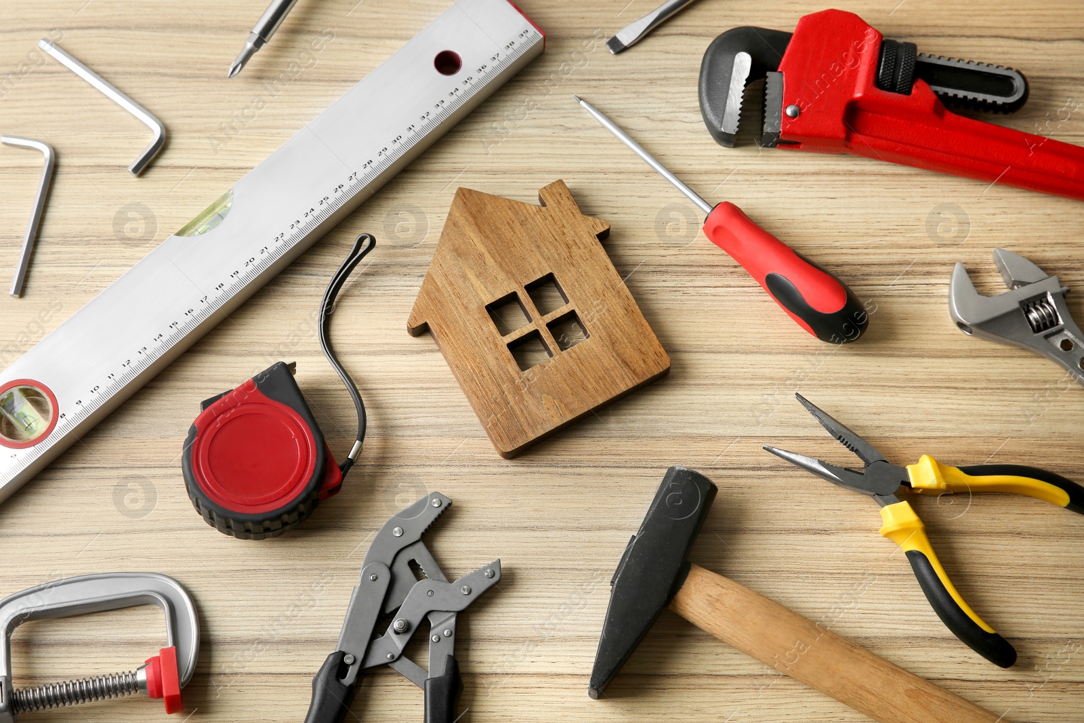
Looking at this picture, how long is the screwdriver shaft located at 644,155? Report lengths in m. A rough figure will do. Number only.
0.10
What is the real-world size of the screwdriver located at 767,260 at its longest? Report lengths in m. A rough figure will do. Number only.
0.19
How long is the tape measure located at 268,444 in actual size? Report lengths in m. A rough figure will do. Number only.
0.17
